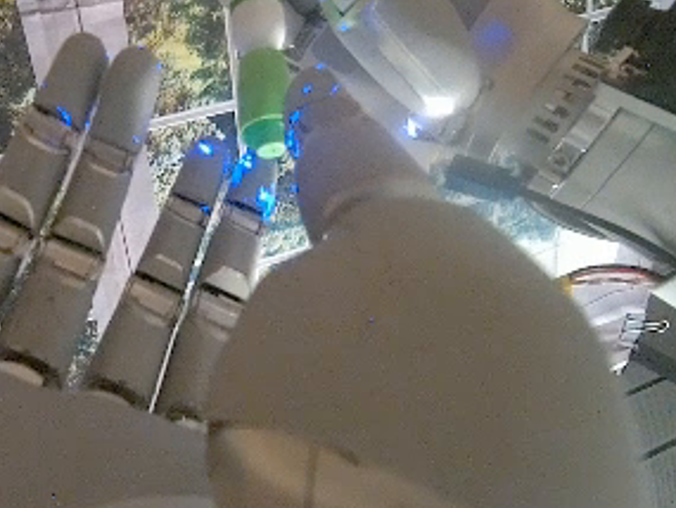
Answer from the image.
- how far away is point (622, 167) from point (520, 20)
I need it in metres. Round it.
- Estimated: 0.07 metres.
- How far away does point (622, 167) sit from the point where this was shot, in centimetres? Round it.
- Looks like 23 centimetres.
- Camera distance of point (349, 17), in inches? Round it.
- Maybe 8 inches.
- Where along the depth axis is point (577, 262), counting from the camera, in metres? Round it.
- Maybe 1.05 metres.
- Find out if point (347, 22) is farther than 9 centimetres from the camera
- Yes
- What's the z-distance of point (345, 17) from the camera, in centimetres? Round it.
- Point (345, 17) sits about 19 centimetres away.
